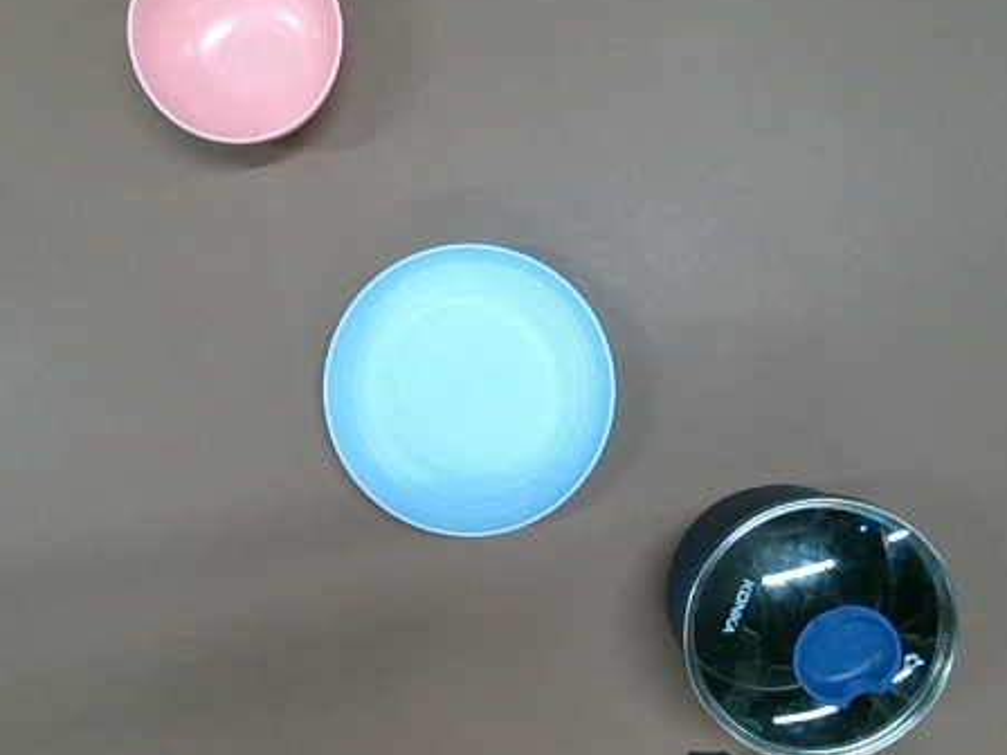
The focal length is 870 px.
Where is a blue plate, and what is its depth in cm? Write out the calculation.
Pixel: (470, 389)
Opposite edges: (365, 286), (571, 493)
Size in the image = sqrt((571 - 365)^2 + (493 - 286)^2) = 292 px
True size: about 19.8 cm
Distance from the camera = focal length * true size / size in the image = 870 * 19.8 / 292 = 59.0 cm
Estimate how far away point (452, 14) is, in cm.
58.7
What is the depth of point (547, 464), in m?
0.61
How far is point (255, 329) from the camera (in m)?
0.61
